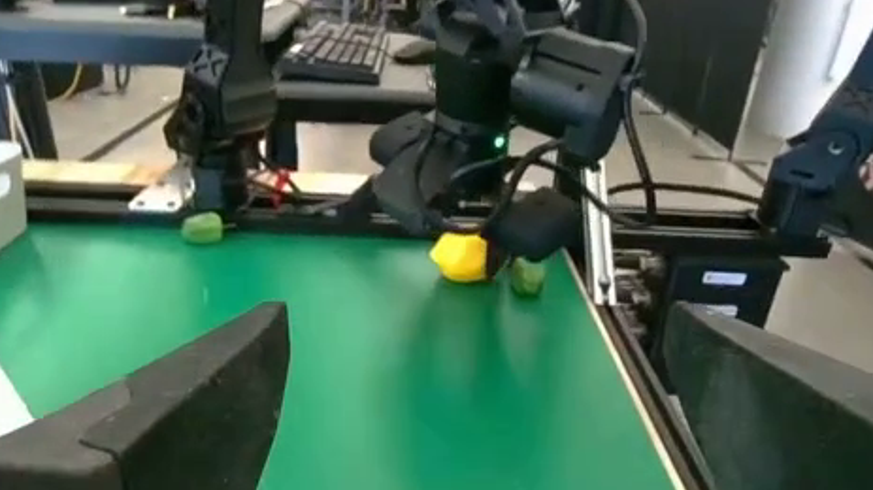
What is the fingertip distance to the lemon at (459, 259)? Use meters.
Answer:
0.424
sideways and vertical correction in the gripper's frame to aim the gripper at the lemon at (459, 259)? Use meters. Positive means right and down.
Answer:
[0.017, 0.158]
